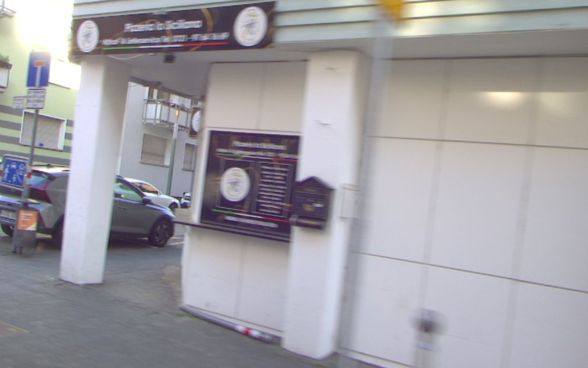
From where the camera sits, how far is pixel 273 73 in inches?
234

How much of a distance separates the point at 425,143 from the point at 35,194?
23.2 ft

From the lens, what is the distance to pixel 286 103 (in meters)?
5.82

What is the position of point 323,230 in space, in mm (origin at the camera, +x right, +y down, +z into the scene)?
(280, 430, 5018)

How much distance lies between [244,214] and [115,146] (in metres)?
2.20

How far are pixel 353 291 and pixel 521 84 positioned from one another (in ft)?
8.05

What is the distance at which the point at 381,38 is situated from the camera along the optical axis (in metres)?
2.00

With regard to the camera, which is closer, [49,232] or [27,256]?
[27,256]

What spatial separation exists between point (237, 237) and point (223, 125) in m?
1.31

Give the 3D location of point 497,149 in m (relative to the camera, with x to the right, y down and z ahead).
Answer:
(1.85, -0.30, 4.85)

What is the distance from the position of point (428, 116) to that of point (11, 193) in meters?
7.33

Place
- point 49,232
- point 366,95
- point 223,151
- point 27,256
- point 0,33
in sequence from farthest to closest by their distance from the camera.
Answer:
point 0,33
point 49,232
point 27,256
point 223,151
point 366,95

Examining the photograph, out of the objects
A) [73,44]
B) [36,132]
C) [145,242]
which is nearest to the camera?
[73,44]

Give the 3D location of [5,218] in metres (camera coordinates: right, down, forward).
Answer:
(-5.26, 0.60, 9.16)

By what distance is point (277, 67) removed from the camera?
591 cm

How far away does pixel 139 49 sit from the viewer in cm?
602

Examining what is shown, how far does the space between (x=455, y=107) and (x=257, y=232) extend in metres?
2.47

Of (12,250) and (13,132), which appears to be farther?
(13,132)

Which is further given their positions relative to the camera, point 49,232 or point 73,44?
point 49,232

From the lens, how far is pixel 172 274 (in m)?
8.46

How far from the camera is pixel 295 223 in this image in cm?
513

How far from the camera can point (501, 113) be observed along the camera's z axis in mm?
4852

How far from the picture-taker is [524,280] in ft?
15.3
